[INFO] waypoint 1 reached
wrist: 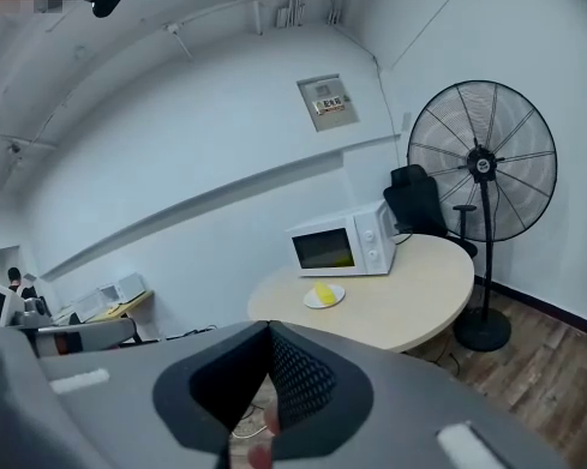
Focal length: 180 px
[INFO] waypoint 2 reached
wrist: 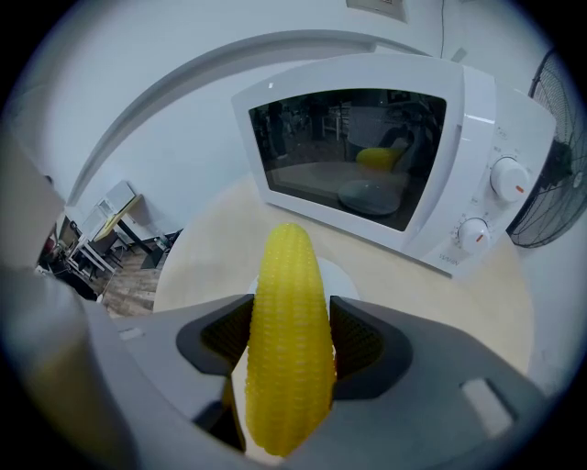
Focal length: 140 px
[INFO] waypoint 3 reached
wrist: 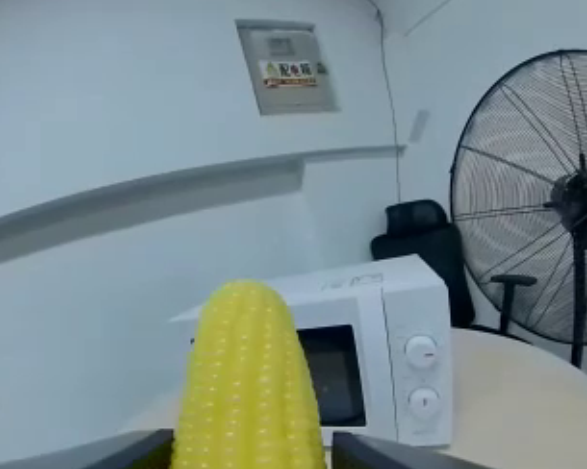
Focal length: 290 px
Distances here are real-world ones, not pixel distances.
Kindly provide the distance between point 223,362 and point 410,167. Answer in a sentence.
They're about 1.78 metres apart.
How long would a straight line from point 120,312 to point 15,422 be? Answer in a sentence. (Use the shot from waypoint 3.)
It comes to 0.81 metres.
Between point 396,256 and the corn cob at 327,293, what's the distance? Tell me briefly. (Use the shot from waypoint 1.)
Roughly 0.40 metres in a straight line.
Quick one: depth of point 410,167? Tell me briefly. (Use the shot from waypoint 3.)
About 1.67 metres.
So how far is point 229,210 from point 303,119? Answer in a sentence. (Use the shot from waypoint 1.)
I'd say 1.11 metres.
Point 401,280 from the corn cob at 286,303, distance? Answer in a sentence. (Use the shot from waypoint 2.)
My estimate is 0.20 metres.
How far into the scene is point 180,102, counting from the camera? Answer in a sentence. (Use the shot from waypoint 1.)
Its depth is about 1.34 metres.
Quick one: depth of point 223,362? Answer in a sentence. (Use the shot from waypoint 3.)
The depth is 0.09 metres.
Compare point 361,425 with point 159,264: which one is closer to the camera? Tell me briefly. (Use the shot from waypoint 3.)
Looks like point 361,425.
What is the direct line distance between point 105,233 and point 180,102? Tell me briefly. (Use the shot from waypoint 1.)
Close to 1.65 metres.
